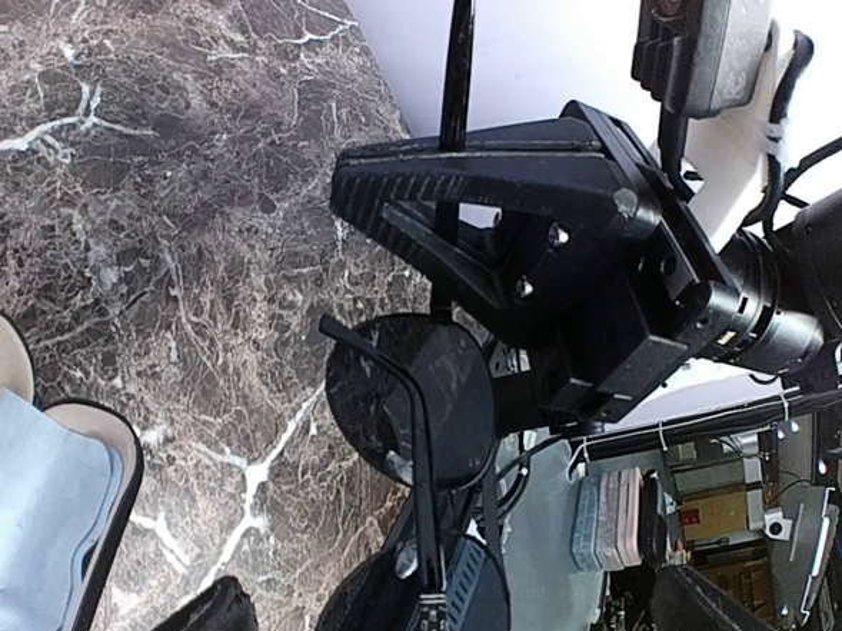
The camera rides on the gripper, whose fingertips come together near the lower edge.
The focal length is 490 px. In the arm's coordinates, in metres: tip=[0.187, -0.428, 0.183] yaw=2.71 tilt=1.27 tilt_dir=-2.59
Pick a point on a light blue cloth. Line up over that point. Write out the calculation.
Light blue cloth: at (62, 475)
Where the gripper would land: (117, 567)
Error right in the image ~ -0.038 m
Error up in the image ~ 0.031 m
Image right, in the arm's axes = (cos(yaw), sin(yaw)) = (cos(2.71), sin(2.71)) = (-0.908, 0.418)
Image up, in the arm's axes = (-sin(yaw), cos(yaw)) = (-0.418, -0.908)
Move = error right * image right + error up * image up = -0.038 * (-0.908, 0.418) + 0.031 * (-0.418, -0.908) = (0.022, -0.044) m
New position = tip + move = (0.187, -0.428) + (0.022, -0.044) = (0.209, -0.472) m
Length of the move = sqrt(0.022**2 + (-0.044)**2) = 0.049 m
Lined up already (within 0.02 m)? 0.049 >= 0.02, so no
